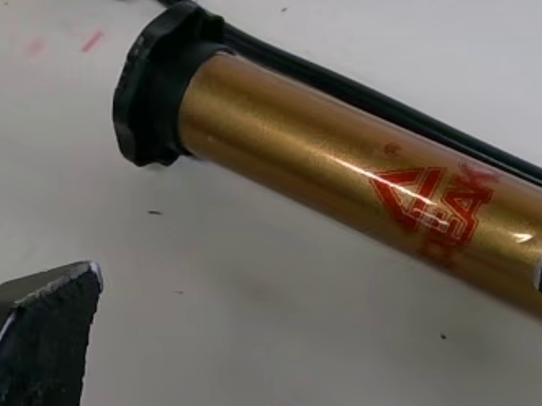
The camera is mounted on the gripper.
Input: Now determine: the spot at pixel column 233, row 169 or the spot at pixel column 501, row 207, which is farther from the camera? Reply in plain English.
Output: Ranking the spot at pixel column 233, row 169 and the spot at pixel column 501, row 207 by depth, the farther comes out as the spot at pixel column 233, row 169.
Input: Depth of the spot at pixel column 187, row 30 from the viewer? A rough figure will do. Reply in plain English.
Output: The camera is separated from the spot at pixel column 187, row 30 by 7 inches.
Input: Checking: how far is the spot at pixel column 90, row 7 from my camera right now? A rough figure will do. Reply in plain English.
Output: The spot at pixel column 90, row 7 lies at roughly 9 inches from the camera.
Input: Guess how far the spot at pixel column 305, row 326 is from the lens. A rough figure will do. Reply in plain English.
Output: Measured from the camera, the spot at pixel column 305, row 326 is 6 inches away.
